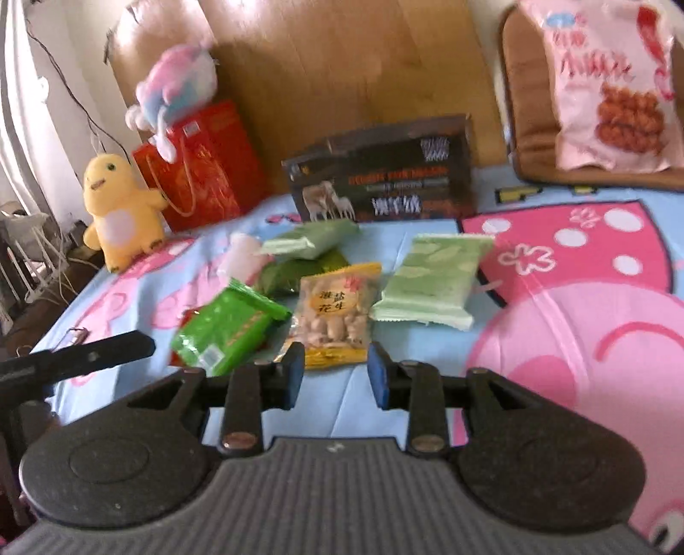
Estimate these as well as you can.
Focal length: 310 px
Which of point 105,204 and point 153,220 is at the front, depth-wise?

Point 105,204

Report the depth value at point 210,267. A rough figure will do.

15 in

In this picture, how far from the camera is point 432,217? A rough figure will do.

11 in

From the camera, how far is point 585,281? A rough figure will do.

6 in

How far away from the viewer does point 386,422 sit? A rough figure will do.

6 in

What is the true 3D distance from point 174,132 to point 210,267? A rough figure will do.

10 in

